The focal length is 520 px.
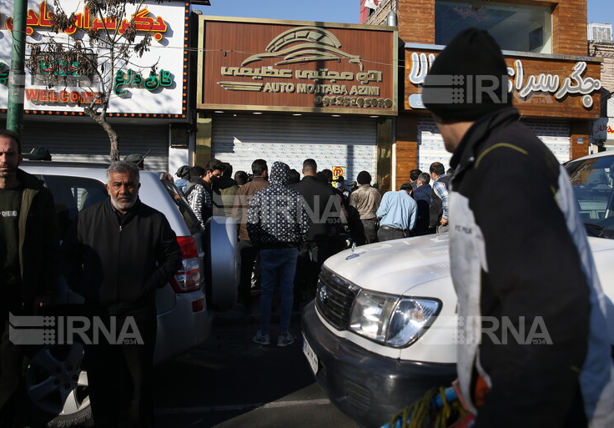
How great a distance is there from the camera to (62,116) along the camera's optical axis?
13.1 m

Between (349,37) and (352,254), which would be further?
(349,37)

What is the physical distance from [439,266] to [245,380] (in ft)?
8.51

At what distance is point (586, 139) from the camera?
14.9m

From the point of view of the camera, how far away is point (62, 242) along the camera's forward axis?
3.29 meters

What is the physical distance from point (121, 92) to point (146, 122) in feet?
3.24

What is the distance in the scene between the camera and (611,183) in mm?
3373

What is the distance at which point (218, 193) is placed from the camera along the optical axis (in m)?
8.47

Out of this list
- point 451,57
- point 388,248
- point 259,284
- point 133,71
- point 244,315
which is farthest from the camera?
point 133,71

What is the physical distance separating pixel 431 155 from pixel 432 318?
41.0 ft

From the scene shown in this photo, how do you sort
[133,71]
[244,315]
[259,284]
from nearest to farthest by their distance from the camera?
[244,315], [259,284], [133,71]

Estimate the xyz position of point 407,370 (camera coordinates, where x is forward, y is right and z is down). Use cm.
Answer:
(248, 48, 74)

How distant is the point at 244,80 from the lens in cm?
1352

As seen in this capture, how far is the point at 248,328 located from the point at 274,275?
114 centimetres

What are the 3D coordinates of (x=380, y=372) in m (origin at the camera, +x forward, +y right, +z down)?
(2.54, 0.36, 0.76)

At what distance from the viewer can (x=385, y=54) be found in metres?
13.8

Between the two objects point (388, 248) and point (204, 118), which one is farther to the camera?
point (204, 118)

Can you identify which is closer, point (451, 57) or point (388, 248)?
point (451, 57)

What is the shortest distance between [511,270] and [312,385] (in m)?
3.59

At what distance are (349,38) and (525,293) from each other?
1352 centimetres

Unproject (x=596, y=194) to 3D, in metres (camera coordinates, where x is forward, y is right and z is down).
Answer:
(3.38, 1.94, -0.13)

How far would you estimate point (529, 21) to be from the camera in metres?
15.7

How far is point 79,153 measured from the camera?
1397cm
